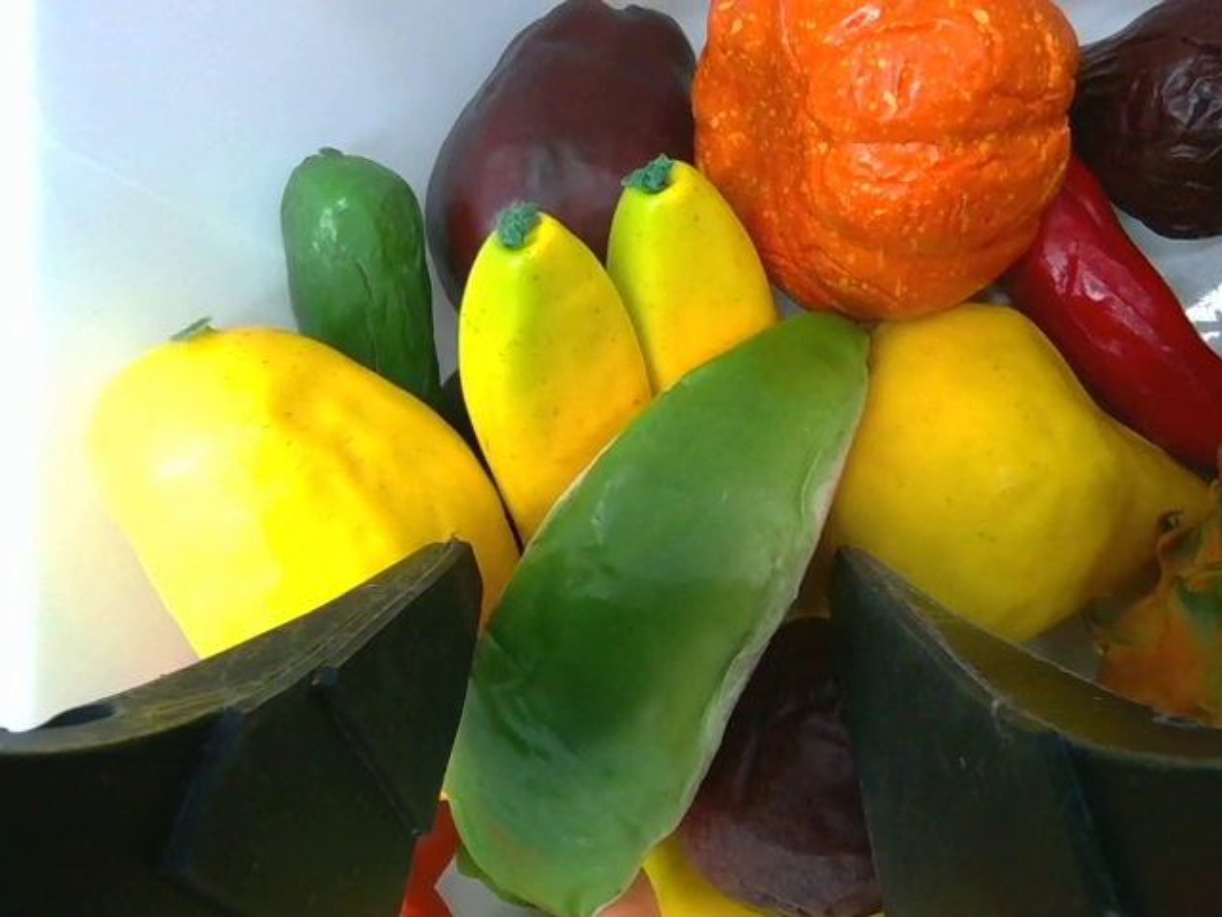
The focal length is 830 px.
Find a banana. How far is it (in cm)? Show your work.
Pixel: (680, 258)
Opposite edges: (619, 289), (749, 239)
Size in pixels = sqrt((749 - 619)^2 + (289 - 239)^2) = 139 px
Real size ≈ 2.5 cm
Depth = focal length * real size / size in pixels = 830 * 2.5 / 139 = 14.9 cm
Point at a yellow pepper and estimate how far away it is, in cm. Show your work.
Pixel: (281, 472)
Opposite edges: (105, 504), (469, 451)
Size in pixels = sqrt((469 - 105)^2 + (504 - 451)^2) = 368 px
Real size ≈ 6.5 cm
Depth = focal length * real size / size in pixels = 830 * 6.5 / 368 = 14.7 cm
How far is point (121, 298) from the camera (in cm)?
15.7
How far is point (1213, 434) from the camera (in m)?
0.163
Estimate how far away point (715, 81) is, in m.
0.161
